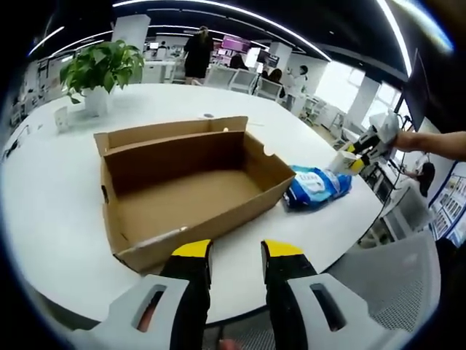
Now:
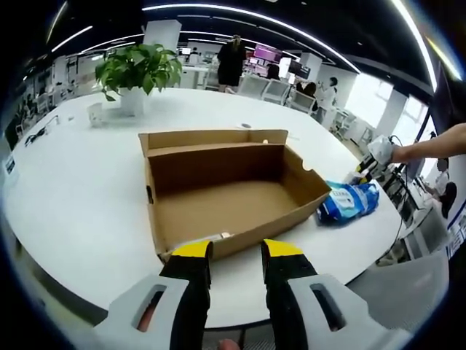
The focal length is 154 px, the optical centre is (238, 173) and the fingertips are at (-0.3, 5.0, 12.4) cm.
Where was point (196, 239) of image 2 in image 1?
[157, 236]
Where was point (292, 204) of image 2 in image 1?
[256, 191]
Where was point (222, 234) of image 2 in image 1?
[181, 228]
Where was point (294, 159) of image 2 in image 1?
[254, 145]
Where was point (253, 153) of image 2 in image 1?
[212, 142]
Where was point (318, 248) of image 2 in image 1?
[290, 235]
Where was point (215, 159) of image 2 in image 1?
[171, 151]
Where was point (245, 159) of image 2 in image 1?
[204, 149]
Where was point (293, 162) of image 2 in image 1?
[253, 148]
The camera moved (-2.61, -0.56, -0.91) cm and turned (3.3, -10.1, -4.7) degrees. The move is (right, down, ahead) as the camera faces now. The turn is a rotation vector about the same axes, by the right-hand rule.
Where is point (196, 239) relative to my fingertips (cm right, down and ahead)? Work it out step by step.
In image 1: (157, 236)
Lens distortion: too large to triangulate
Depth ~ 21.7 cm
Right of the camera ~ -6.6 cm
Down from the camera ~ 10.2 cm
Offset = (right, down, depth) - fingertips = (-6.6, 10.2, 21.7) - (-0.3, 5.0, 12.4) = (-6.3, 5.2, 9.3) cm
Between the fingers? no
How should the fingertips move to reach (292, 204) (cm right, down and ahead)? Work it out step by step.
In image 1: (256, 191)
Lens distortion: small
Without the rotation = (256, 191) rotated by (-3.3, 10.1, 4.7) degrees = (283, 204)
Parallax in x = 283 - 292 = -9 px, too small to triangulate
Depth ~ 32.2 cm
Right of the camera ~ 11.9 cm
Down from the camera ~ 6.8 cm
Offset = (right, down, depth) - fingertips = (11.9, 6.8, 32.2) - (-0.3, 5.0, 12.4) = (12.2, 1.8, 19.8) cm
Between the fingers? no
